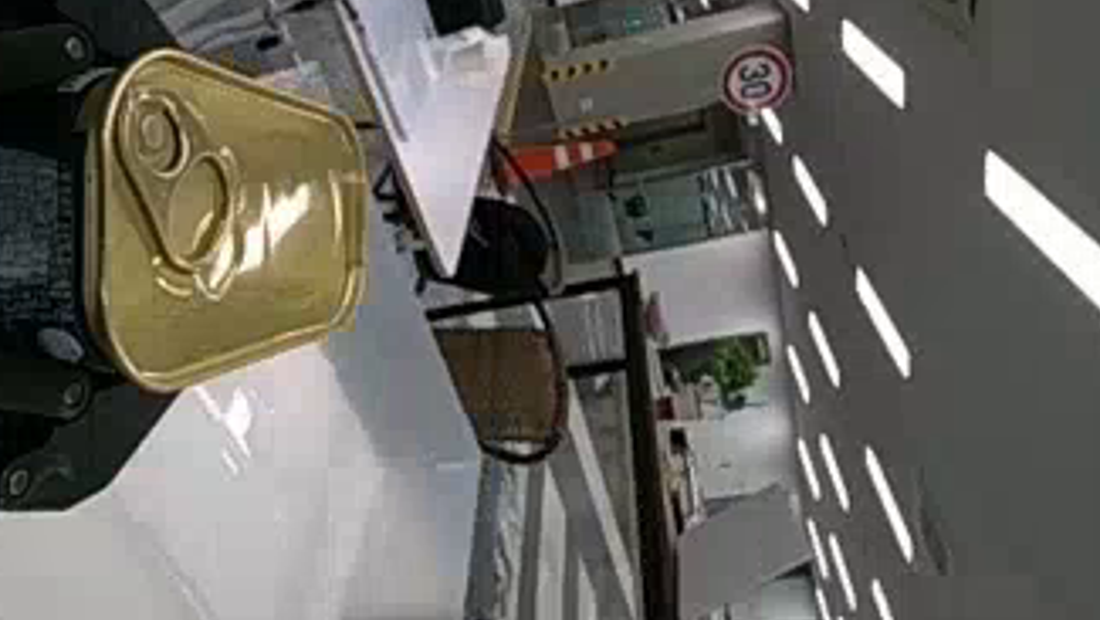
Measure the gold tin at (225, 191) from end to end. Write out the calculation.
True size ≈ 5.9 cm
Edges: (221, 372), (228, 74)
Size in pixels = sqrt((228 - 221)^2 + (372 - 74)^2) = 298 px
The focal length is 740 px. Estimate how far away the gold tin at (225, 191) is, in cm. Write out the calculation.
Distance = focal length * true size / size in pixels = 740 * 5.9 / 298 = 14.7 cm
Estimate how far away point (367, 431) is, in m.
0.561
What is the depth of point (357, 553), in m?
0.508
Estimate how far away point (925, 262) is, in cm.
479.3
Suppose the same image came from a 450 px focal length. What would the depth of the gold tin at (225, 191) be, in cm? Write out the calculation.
Distance = focal length * true size / size in pixels = 450 * 5.9 / 298 = 8.9 cm
